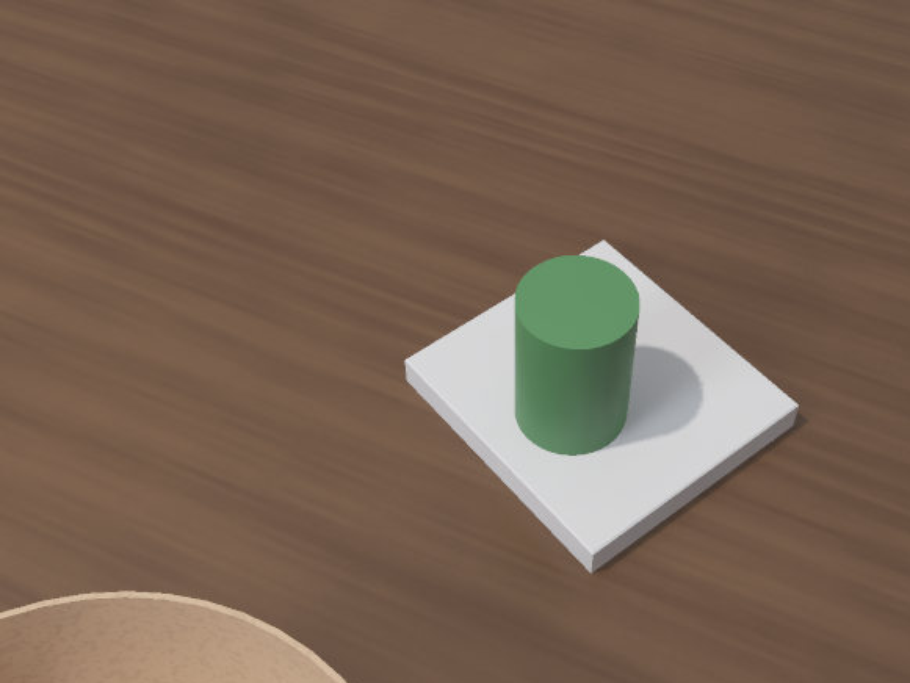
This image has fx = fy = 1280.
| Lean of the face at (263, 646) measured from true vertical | 3° |
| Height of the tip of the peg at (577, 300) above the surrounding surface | 4.3 cm |
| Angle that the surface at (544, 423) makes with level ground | 90° |
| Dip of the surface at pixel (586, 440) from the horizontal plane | 90° |
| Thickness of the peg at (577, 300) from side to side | 2.9 cm |
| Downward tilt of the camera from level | 50° |
